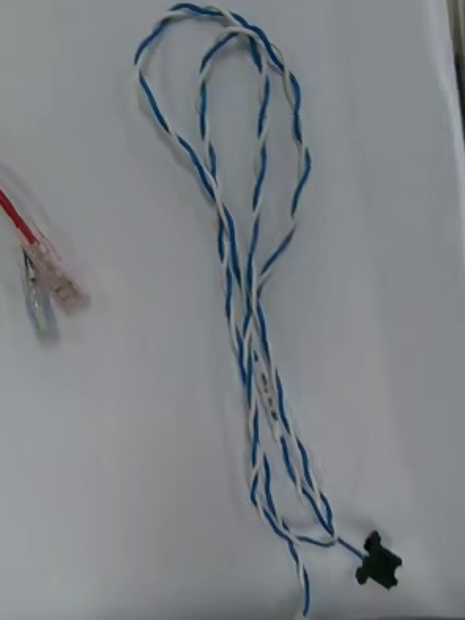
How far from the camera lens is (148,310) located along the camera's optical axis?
15.6 cm

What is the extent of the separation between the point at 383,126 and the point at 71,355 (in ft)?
0.308

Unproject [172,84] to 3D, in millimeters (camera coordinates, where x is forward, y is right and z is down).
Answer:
(148, -14, -51)

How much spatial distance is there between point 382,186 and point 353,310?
1.16 inches

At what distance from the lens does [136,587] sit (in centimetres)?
16.9

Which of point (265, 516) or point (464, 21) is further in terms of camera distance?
point (265, 516)

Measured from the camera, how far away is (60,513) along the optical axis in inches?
6.58

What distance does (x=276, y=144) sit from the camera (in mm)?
148

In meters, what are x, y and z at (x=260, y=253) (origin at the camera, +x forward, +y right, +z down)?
(0.152, 0.007, -0.013)

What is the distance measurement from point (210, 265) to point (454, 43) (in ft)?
0.242

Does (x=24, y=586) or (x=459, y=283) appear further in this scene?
(x=24, y=586)

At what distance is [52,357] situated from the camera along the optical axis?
6.30 inches

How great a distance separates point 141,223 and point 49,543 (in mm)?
92

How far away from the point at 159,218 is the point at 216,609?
10.8 cm

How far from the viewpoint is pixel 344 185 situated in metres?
0.149

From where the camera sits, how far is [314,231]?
15.1cm

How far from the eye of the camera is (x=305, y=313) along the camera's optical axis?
0.154m

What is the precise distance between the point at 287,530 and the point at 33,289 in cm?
9.1

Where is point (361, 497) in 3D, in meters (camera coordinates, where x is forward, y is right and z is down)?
(0.159, 0.034, 0.049)

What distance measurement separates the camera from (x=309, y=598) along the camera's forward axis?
164mm
